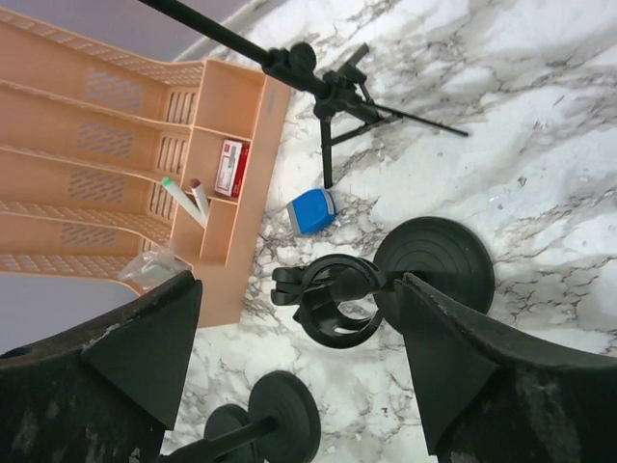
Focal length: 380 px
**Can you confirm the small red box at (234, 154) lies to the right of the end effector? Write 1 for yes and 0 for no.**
0

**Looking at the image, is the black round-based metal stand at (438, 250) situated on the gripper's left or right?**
Right.

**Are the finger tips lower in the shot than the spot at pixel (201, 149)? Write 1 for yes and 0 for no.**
1.

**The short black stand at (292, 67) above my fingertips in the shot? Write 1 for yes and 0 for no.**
1.

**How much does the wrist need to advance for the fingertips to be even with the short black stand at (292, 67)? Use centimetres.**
17.7 cm.

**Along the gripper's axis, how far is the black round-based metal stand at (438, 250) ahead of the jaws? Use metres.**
0.118 m.

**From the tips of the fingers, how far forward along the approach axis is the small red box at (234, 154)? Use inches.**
12.1 in.

